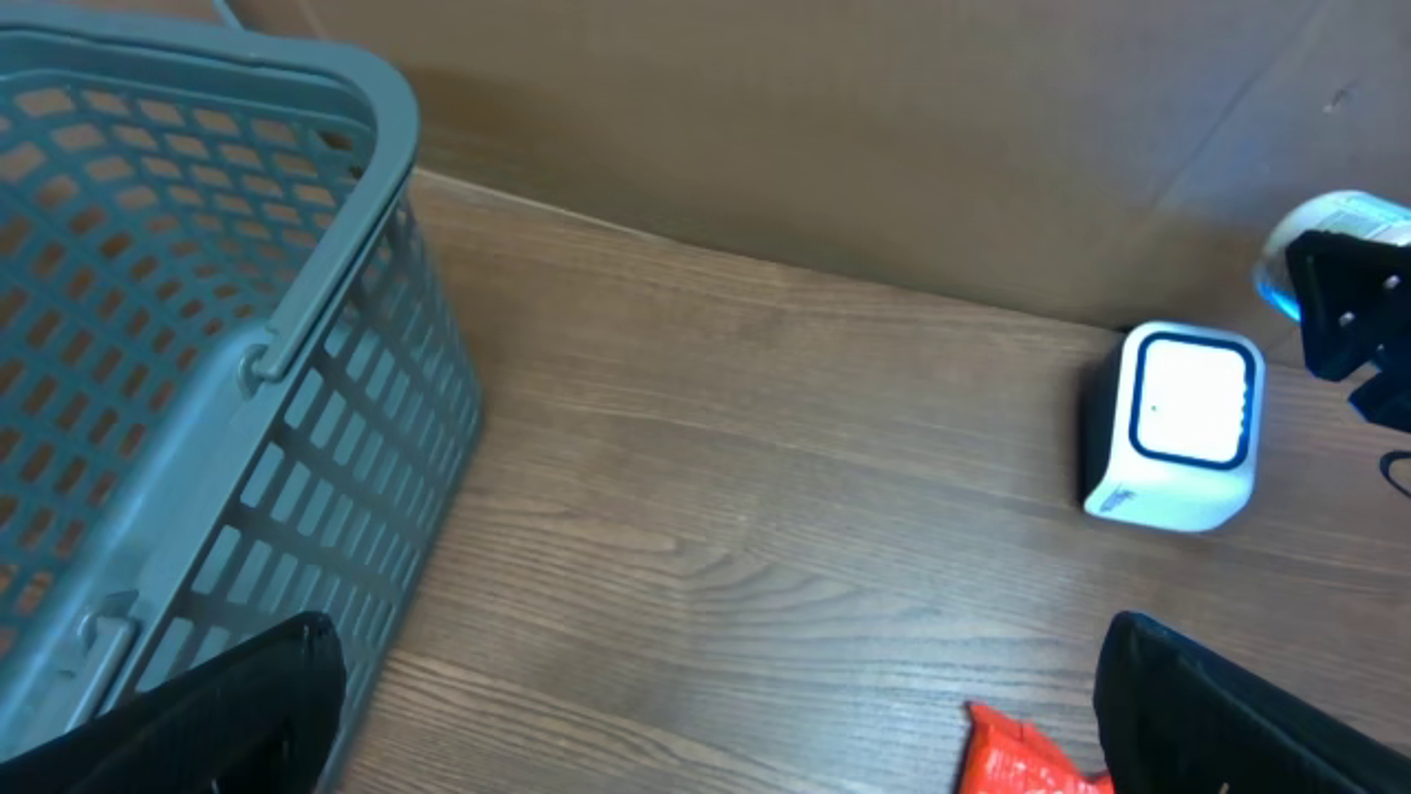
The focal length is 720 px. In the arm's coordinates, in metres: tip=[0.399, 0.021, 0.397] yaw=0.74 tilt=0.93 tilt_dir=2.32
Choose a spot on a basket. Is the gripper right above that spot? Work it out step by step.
Basket: pixel (212, 532)
Going straight down, the gripper lands at: (709, 743)
Offset right in the picture ≈ -0.179 m
Offset up in the picture ≈ 0.059 m
Picture right, in the arm's axes = (cos(yaw), sin(yaw)) = (cos(0.74), sin(0.74)) = (0.738, 0.674)
Picture up, in the arm's axes = (-sin(yaw), cos(yaw)) = (-0.674, 0.738)
Move = offset right * picture right + offset up * picture up = -0.179 * (0.738, 0.674) + 0.059 * (-0.674, 0.738) = (-0.172, -0.077) m
Target = tip + move = (0.399, 0.021) + (-0.172, -0.077) = (0.227, -0.056) m
Distance to move = sqrt((-0.172)^2 + (-0.077)^2) = 0.188 m
Lined up (within 0.02 m)? 0.188 >= 0.02, so no
